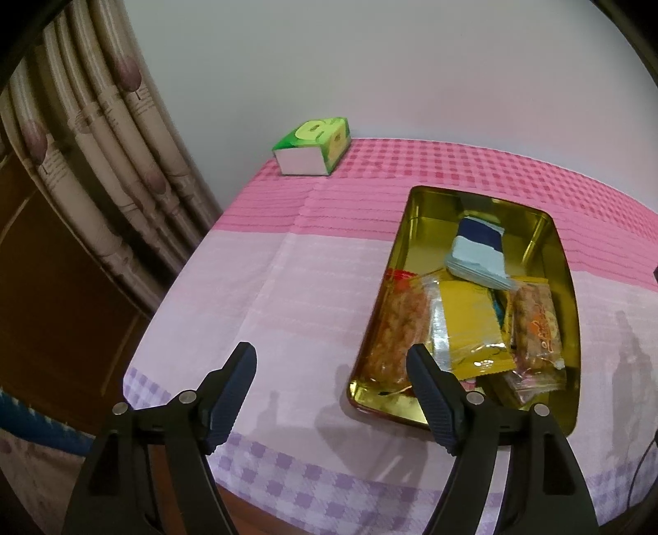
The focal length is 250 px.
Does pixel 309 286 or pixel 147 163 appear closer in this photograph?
pixel 309 286

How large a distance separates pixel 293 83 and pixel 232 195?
433 millimetres

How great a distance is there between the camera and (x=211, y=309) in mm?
273

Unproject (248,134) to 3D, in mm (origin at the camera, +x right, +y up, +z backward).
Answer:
(-205, 365, -540)

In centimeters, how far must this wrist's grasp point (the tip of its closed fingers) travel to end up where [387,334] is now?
6.3

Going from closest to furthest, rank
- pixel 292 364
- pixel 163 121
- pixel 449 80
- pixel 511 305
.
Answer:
pixel 511 305
pixel 292 364
pixel 449 80
pixel 163 121

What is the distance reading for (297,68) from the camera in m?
0.374

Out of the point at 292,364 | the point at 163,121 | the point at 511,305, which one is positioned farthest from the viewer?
the point at 163,121

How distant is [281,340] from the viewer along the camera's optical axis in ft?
0.765

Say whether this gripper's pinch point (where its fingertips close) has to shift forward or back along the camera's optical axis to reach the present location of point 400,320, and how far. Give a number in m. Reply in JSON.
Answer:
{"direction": "forward", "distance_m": 0.048}

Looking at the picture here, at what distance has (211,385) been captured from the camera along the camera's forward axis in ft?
0.250

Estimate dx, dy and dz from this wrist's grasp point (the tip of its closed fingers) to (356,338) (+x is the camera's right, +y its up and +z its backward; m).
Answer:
(0.024, -0.018, -0.090)

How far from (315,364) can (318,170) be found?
311 mm

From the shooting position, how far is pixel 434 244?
10.33 inches

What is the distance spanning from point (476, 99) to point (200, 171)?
2.560 feet

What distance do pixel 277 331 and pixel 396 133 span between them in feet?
1.446

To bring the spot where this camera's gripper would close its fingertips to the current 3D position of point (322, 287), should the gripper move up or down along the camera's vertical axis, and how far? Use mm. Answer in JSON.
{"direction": "up", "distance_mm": 26}

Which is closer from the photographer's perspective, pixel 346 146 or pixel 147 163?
pixel 346 146

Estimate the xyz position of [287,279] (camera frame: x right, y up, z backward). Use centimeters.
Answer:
(-4.7, -0.1, -27.7)

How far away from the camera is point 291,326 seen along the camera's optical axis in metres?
0.240

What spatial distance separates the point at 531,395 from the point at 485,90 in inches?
18.81

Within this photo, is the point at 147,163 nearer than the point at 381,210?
No

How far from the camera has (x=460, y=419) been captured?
0.203ft

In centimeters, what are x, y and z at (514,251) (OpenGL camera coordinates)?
(21.3, 3.2, -23.4)

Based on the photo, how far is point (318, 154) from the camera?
367 millimetres

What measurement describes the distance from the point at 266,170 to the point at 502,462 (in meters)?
0.549

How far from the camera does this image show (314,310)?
9.69 inches
